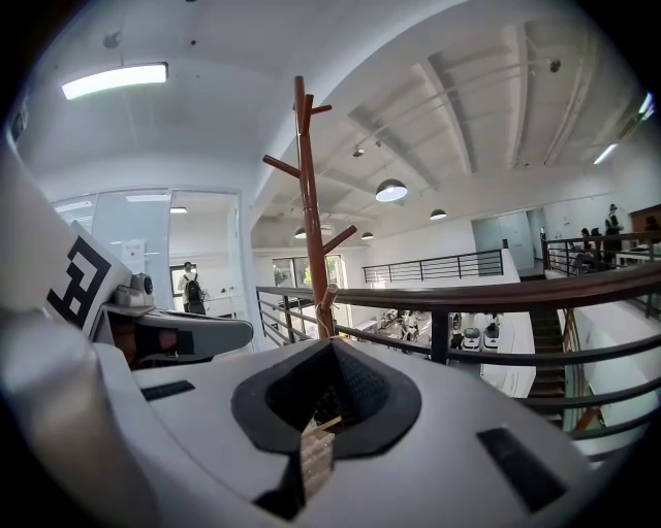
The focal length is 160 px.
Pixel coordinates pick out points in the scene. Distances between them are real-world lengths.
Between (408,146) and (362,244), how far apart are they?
468.0cm

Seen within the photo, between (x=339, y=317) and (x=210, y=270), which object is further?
(x=339, y=317)

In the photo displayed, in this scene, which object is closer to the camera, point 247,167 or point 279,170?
point 279,170

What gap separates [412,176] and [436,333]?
527.0 centimetres

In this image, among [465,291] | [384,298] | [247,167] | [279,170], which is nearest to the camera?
[465,291]

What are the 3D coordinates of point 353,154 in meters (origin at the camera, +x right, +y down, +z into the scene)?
(0.357, -1.853, 2.324)

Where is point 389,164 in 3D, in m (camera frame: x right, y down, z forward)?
(1.556, -2.691, 3.699)

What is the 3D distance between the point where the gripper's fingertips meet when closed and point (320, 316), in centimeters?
19.8

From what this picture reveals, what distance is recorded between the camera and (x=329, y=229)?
5872mm

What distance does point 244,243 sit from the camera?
201.3 centimetres

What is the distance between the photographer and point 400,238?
6260mm

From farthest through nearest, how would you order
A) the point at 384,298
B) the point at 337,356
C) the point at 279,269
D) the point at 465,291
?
the point at 279,269, the point at 384,298, the point at 465,291, the point at 337,356

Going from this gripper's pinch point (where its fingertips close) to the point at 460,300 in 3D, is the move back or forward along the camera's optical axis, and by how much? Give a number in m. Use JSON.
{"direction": "forward", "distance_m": 0.303}

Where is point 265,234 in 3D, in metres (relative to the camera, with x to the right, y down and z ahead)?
(-2.236, -0.960, 4.959)

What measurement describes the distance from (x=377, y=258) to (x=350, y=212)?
2.629 m

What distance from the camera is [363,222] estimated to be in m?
6.950

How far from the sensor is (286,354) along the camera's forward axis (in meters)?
0.087

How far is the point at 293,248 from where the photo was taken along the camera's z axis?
5537 millimetres

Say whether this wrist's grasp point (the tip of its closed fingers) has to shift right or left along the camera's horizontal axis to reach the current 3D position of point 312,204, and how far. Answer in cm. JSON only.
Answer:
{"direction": "left", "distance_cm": 3.5}

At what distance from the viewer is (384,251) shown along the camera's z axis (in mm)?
6918

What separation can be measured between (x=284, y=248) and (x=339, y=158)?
3388 mm

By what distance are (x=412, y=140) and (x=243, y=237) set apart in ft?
13.533

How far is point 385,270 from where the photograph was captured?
692.0cm

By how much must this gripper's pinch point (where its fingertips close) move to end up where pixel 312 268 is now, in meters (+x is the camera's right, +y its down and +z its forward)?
(-0.033, -0.042, 0.201)

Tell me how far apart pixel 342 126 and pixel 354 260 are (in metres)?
5.729

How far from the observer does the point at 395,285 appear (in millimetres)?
6561
